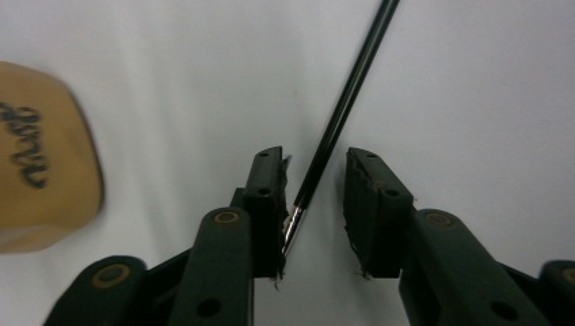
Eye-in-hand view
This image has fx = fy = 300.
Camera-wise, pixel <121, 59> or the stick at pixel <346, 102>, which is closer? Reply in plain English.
I'd say the stick at pixel <346, 102>.
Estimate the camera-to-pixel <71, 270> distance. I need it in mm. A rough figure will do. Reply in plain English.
Maybe 157mm.
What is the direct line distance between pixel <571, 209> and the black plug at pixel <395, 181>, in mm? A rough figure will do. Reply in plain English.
I can't find the black plug in this picture.
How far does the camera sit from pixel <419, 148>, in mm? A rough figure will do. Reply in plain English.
I'd estimate 108mm.
